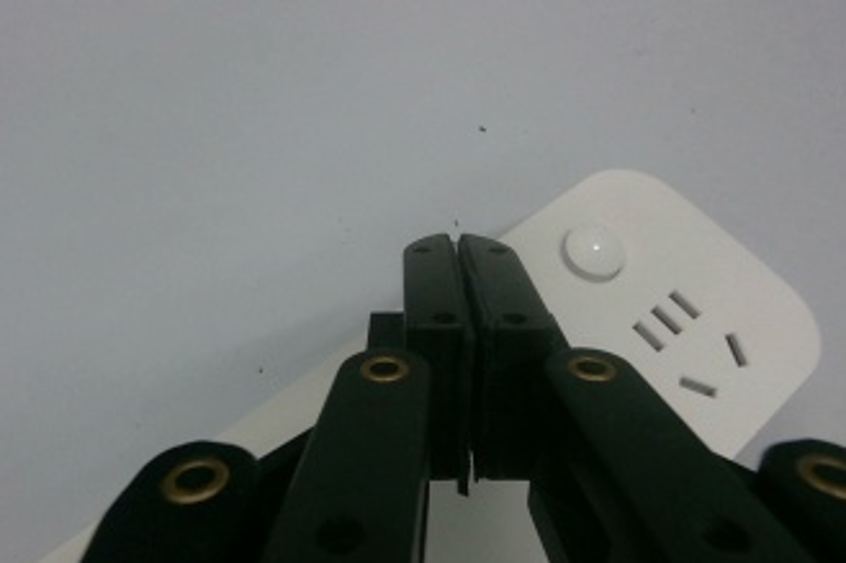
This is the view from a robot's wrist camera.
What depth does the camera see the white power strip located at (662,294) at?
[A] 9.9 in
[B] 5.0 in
B
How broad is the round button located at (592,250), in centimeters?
1.4 cm.
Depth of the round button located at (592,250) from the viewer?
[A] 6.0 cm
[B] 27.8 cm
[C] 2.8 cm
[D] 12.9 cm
D
